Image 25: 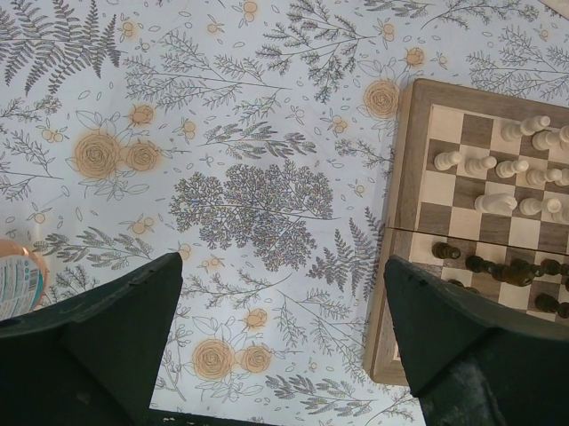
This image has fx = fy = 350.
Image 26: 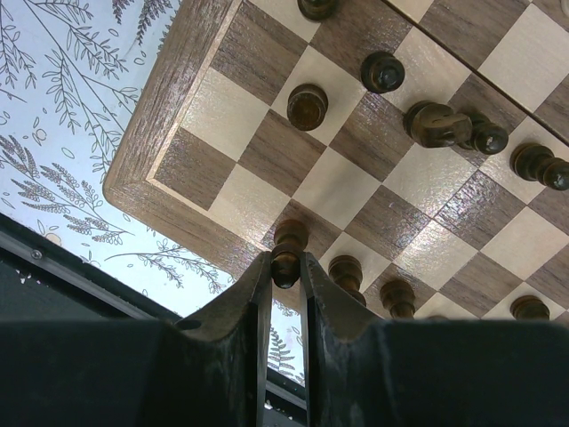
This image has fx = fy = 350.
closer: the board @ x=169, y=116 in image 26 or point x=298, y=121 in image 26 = point x=298, y=121 in image 26
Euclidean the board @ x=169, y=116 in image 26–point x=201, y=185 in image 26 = 35 mm
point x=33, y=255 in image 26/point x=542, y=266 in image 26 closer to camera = point x=542, y=266 in image 26
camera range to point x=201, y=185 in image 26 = 169 mm
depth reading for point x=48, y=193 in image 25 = 316 mm
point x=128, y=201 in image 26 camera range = 176 mm
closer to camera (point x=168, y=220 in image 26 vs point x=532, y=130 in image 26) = point x=532, y=130 in image 26
